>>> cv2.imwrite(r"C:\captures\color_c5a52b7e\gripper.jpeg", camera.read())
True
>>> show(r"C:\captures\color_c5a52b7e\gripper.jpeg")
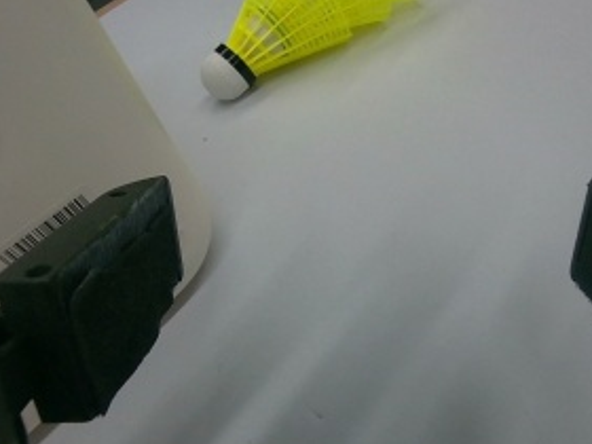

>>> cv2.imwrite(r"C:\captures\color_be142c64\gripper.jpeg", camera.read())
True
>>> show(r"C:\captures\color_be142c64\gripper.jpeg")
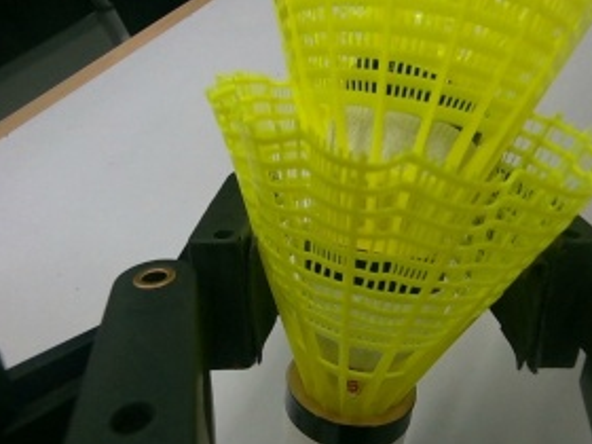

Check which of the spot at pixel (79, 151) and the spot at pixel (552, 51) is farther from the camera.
spot at pixel (79, 151)
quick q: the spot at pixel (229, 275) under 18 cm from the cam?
yes
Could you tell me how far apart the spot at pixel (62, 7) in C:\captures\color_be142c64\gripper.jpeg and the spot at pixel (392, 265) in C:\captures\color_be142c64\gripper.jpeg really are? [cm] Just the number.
183.6
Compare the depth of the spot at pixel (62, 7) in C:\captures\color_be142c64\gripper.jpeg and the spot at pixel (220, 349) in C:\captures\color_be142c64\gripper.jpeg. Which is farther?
spot at pixel (62, 7) in C:\captures\color_be142c64\gripper.jpeg
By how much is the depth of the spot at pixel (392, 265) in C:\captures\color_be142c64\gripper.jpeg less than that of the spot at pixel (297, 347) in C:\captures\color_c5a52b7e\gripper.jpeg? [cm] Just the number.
8.0
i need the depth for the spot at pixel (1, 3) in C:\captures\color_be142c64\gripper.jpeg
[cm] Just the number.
147.2
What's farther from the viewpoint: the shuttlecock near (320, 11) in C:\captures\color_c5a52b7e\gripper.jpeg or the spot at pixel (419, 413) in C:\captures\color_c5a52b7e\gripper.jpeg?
shuttlecock near (320, 11) in C:\captures\color_c5a52b7e\gripper.jpeg
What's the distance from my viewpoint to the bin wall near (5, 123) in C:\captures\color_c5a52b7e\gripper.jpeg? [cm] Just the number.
13.0
